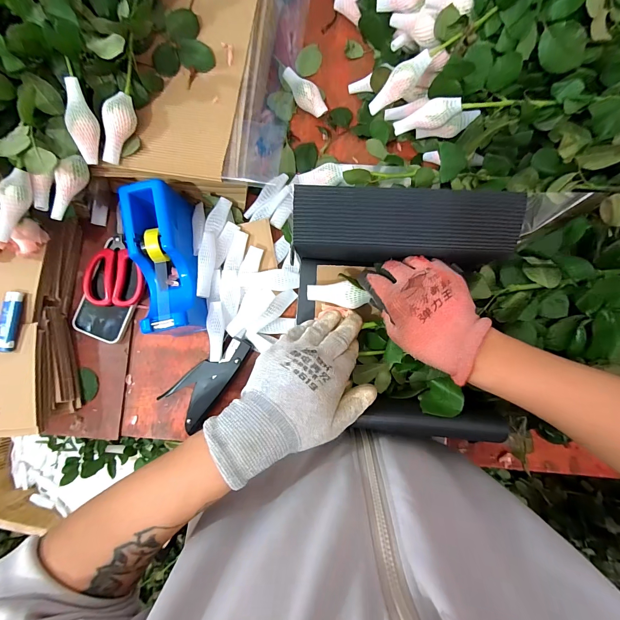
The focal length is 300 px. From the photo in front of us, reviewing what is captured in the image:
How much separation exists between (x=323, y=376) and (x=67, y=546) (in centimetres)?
22.3

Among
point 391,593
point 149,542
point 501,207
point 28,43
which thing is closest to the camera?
point 391,593

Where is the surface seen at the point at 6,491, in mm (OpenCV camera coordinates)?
(-1070, 639, 1075)

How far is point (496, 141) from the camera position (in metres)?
0.400

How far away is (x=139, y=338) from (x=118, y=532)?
0.305m

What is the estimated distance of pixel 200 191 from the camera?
0.457m

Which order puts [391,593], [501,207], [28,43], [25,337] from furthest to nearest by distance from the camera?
[25,337], [28,43], [501,207], [391,593]

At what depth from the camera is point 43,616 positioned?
194 millimetres

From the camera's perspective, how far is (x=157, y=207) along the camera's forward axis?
1.259ft

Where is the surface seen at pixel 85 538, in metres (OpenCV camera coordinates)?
(-0.164, 0.168, 0.223)

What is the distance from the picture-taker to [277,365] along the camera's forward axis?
266 mm

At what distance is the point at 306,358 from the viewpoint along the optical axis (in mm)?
266

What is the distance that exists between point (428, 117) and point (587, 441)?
1.283 feet

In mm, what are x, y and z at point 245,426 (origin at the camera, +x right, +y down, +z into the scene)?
(-50, 89, 234)

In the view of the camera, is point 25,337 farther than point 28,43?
Yes

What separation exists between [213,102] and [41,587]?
0.493 meters

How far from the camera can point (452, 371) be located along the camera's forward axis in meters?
0.269

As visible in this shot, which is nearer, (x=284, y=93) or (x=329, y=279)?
(x=329, y=279)

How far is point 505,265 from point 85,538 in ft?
1.527

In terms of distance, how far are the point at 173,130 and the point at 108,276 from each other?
0.233 meters

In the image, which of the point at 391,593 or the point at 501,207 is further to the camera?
the point at 501,207

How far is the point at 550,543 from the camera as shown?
8.20 inches

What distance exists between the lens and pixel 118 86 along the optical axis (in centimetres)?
37.7
